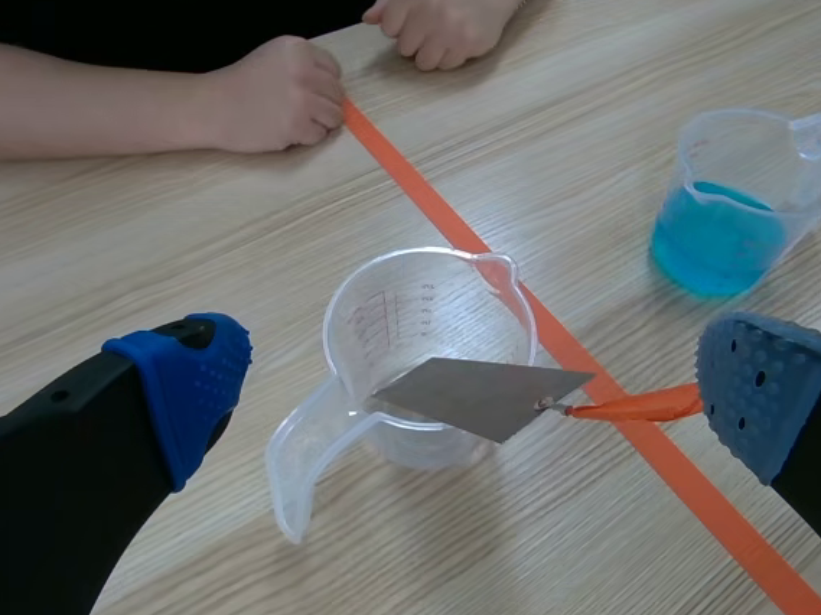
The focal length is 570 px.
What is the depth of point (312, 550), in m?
0.277
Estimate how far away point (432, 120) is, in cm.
47.2
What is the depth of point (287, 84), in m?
0.395
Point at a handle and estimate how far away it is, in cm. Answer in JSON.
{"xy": [319, 430], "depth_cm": 22.8}
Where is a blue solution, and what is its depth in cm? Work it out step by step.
Position in the image: (714, 247)
Edge pixels: (661, 213), (769, 268)
Apparent span = √((769 − 661)² + (268 − 213)²) = 121 px
True span ≈ 7.0 cm
Distance from the camera = focal length × true span ÷ apparent span = 570 × 7.0 ÷ 121 = 33.0 cm
